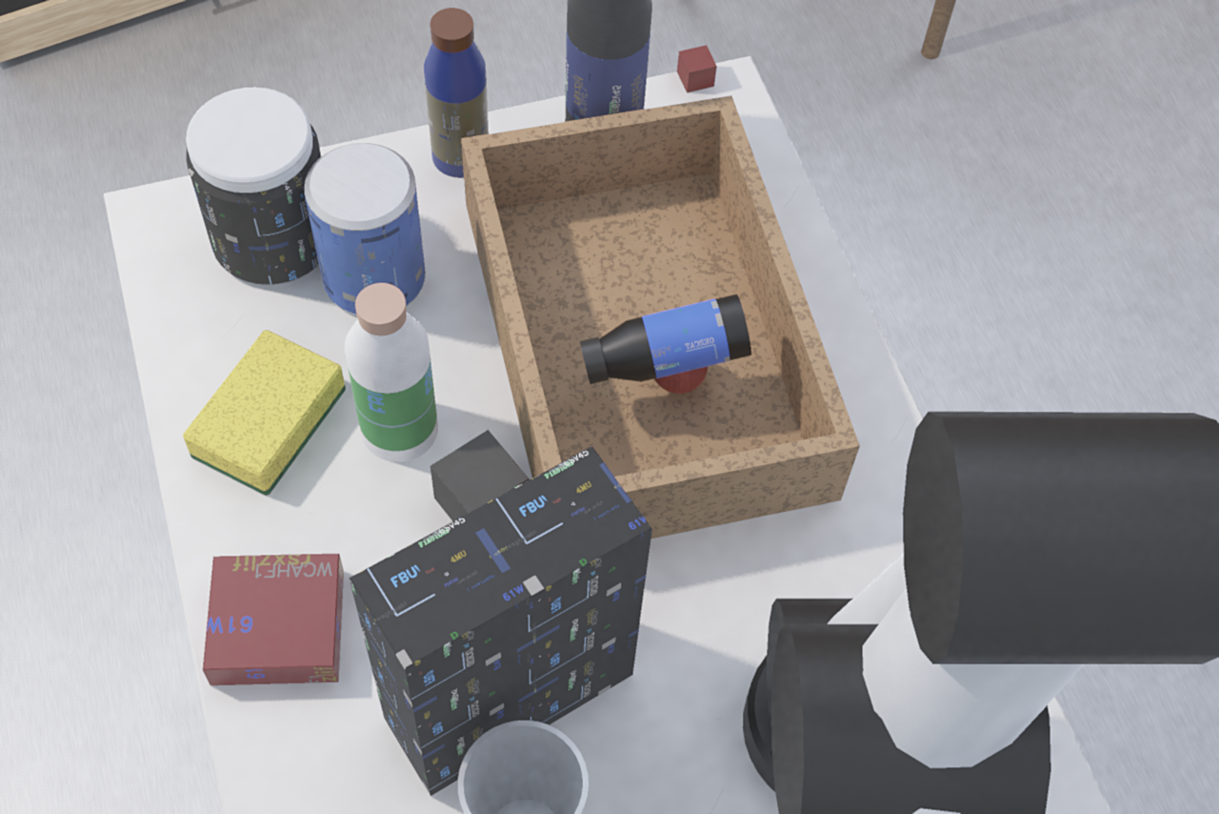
[request] Need depth of the box near x=274, y=620 from the camera. Use cm. Just the number.
[reply] 98.4
[request] Is the point at x=1080, y=397 farther from the camera than the bottle near x=454, y=89?
[reply] yes
[request] Estimate depth: the point at x=192, y=694. Use cm. Just the number.
[reply] 180.2
[request] Find the distance between the sponge near x=265, y=412 and the camera. Use cm. Just the number.
[reply] 105.7
[request] Is the distance from the camera to the point at x=508, y=213 smaller than the distance from the camera to the cube near x=474, y=476?
[reply] no
[request] How far away from the viewer does the point at x=0, y=220 sit? Use cm. Just the number.
[reply] 213.3
[request] what is distance of the point at x=809, y=520 to the camera
Use cm. Just the number.
[reply] 106.4
[request] How far would I have to move to get from the bottle near x=454, y=89 to the sponge near x=265, y=412 in a straight line? Use cm. Just the number.
[reply] 26.5
